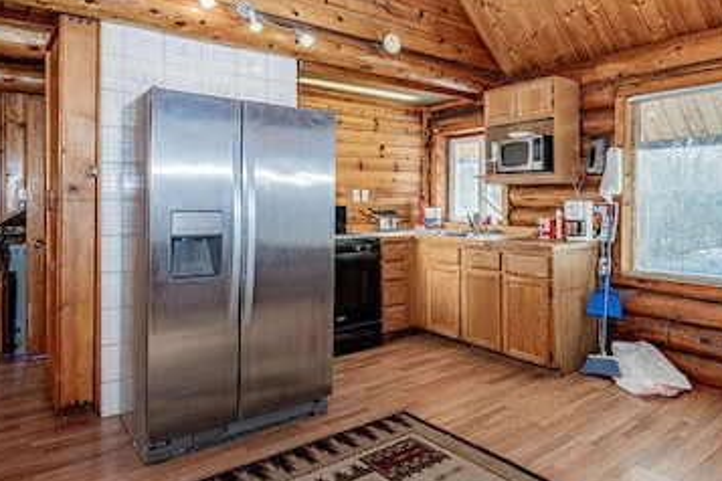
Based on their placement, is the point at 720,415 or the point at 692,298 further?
the point at 692,298

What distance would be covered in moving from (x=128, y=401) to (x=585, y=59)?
437 cm

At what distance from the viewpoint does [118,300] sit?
3672 mm

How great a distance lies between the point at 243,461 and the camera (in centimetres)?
294

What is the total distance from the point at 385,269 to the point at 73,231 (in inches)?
98.4

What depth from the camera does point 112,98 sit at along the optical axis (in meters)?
3.60

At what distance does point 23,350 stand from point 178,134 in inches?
142

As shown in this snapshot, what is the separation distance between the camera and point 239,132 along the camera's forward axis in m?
3.07

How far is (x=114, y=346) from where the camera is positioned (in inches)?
146

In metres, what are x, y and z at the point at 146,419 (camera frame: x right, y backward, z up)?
(-1.05, -2.97, -0.91)

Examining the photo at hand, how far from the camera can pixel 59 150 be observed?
3637mm

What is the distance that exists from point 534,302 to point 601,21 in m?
2.36

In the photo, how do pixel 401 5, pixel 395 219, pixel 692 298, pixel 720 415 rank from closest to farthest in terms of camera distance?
pixel 720 415 < pixel 692 298 < pixel 401 5 < pixel 395 219

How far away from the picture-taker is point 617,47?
400 cm

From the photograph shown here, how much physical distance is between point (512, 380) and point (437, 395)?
635 mm

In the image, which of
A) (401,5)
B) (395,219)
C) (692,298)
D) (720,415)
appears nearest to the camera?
(720,415)

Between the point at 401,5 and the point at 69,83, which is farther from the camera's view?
the point at 401,5

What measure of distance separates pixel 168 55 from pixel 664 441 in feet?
13.1

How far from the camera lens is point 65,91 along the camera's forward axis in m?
3.53

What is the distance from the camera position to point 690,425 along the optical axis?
2.91 m

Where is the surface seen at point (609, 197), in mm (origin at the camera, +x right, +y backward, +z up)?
(2096, -3993, 363)

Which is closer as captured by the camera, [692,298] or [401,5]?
[692,298]

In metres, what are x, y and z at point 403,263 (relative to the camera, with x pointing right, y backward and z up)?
(0.48, -5.22, -0.23)
